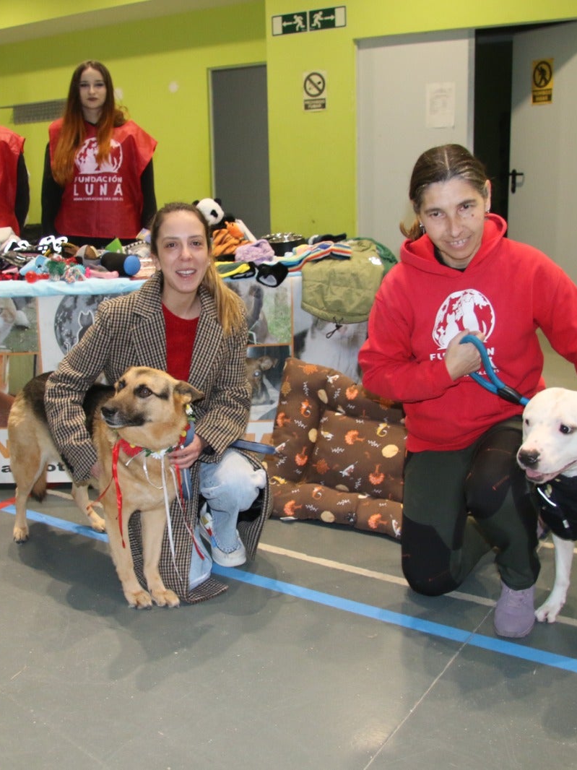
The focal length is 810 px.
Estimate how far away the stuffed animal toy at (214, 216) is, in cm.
380.7
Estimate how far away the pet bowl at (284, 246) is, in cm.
384.2
